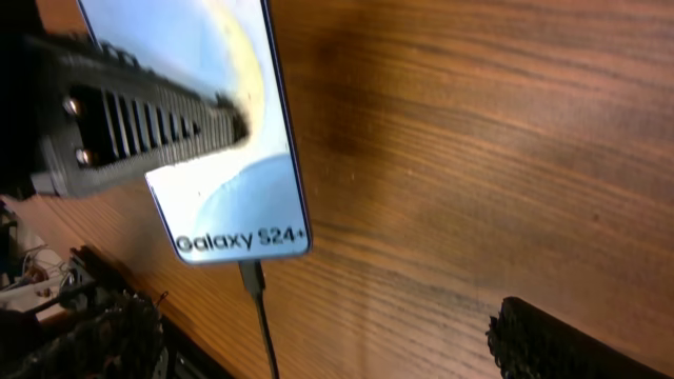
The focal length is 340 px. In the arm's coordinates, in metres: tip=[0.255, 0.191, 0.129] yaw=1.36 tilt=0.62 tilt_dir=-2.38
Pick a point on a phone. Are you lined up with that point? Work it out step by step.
Phone: at (228, 195)
Going straight down, the gripper lands at: (448, 225)
Gap right in the picture ≈ -0.075 m
Gap up in the picture ≈ 0.025 m
Picture right, in the arm's axes = (cos(yaw), sin(yaw)) = (cos(1.36), sin(1.36)) = (0.209, 0.978)
Picture up, in the arm's axes = (-sin(yaw), cos(yaw)) = (-0.978, 0.209)
Move = gap right * picture right + gap up * picture up = -0.075 * (0.209, 0.978) + 0.025 * (-0.978, 0.209) = (-0.040, -0.068) m
Target = tip + move = (0.255, 0.191) + (-0.040, -0.068) = (0.215, 0.123) m
Length of the move = sqrt((-0.040)^2 + (-0.068)^2) = 0.079 m
Lined up (within 0.02 m)? 0.079 >= 0.02, so no
